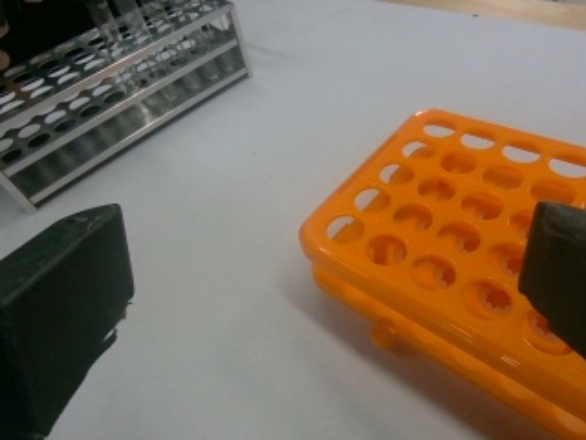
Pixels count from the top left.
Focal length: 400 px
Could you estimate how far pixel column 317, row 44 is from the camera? ~0.432 m
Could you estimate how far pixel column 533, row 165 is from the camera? ~0.193 m
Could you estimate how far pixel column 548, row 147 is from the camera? ~0.200 m
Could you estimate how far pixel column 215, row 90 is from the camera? ~0.390 m
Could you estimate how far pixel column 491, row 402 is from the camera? ~0.171 m
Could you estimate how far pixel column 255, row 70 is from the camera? ~0.417 m
